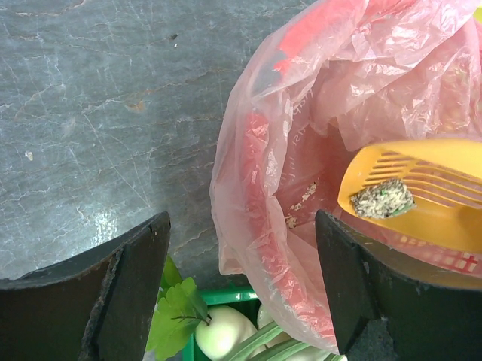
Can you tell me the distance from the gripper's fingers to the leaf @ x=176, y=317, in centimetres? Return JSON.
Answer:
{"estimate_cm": 15.4}
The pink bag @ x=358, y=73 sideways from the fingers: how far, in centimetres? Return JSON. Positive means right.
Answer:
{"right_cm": 8.9}
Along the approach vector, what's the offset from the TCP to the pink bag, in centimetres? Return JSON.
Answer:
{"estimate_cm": 12.5}
